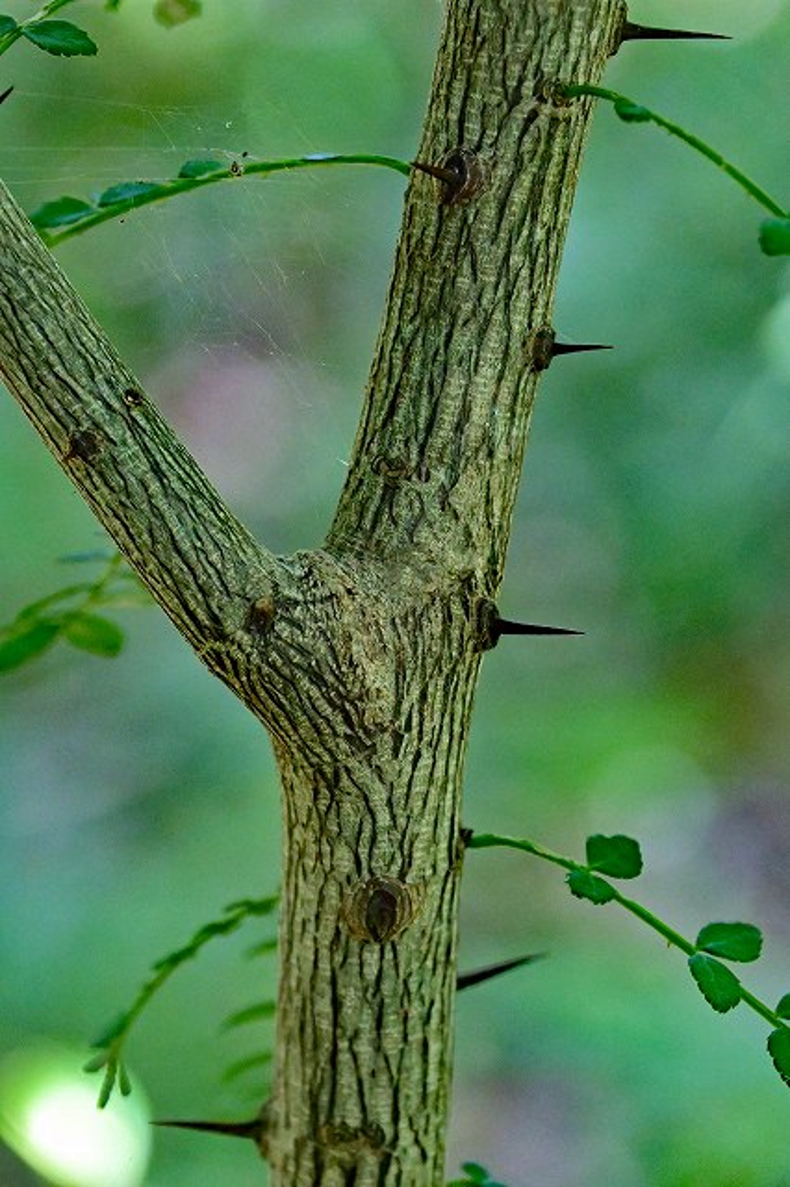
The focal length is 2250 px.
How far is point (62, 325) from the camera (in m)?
0.331
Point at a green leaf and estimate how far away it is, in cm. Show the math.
Location: (60, 38)
Opposite edges: (23, 28), (95, 49)
Span in pixels = sqrt((95 - 23)**2 + (49 - 28)**2) = 75 px
True span ~ 1.2 cm
Depth = focal length * true span / span in pixels = 2250 * 1.2 / 75 = 36.0 cm
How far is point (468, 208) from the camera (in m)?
0.350
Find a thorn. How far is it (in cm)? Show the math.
Location: (664, 34)
Opposite edges: (624, 32), (731, 38)
Span in pixels = sqrt((731 - 624)**2 + (38 - 32)**2) = 107 px
True span ~ 1.7 cm
Depth = focal length * true span / span in pixels = 2250 * 1.7 / 107 = 35.7 cm
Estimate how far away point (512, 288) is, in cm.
35.3
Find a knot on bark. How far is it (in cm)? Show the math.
Location: (381, 909)
Opposite edges: (349, 926), (416, 891)
Span in pixels = sqrt((416 - 349)**2 + (926 - 891)**2) = 76 px
True span ~ 1.2 cm
Depth = focal length * true span / span in pixels = 2250 * 1.2 / 76 = 35.5 cm
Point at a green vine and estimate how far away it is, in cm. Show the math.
Location: (182, 182)
Opposite edges: (30, 219), (408, 164)
Span in pixels = sqrt((408 - 30)**2 + (219 - 164)**2) = 382 px
True span ~ 6.2 cm
Depth = focal length * true span / span in pixels = 2250 * 6.2 / 382 = 36.5 cm
